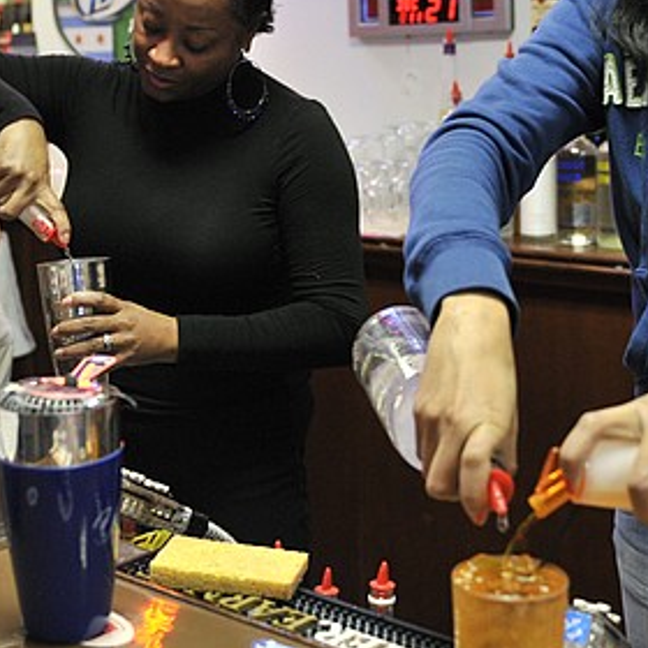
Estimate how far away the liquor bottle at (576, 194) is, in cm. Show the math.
Endpoints: (576, 140), (576, 249)
True size: about 28.0 cm
Size in pixels = 249 - 140 = 109 px
Focal length: about 1320 px
Depth = focal length * true size / size in pixels = 1320 * 28.0 / 109 = 339.1 cm
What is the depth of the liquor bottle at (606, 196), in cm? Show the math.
Endpoints: (599, 143), (612, 252)
True size: about 27.8 cm
Size in pixels = sqrt((612 - 599)^2 + (252 - 143)^2) = 110 px
Depth = focal length * true size / size in pixels = 1320 * 27.8 / 110 = 333.6 cm
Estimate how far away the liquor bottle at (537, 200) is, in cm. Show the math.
Endpoints: (552, 158), (552, 240)
True size: about 21.1 cm
Size in pixels = 240 - 158 = 82 px
Depth = focal length * true size / size in pixels = 1320 * 21.1 / 82 = 339.7 cm
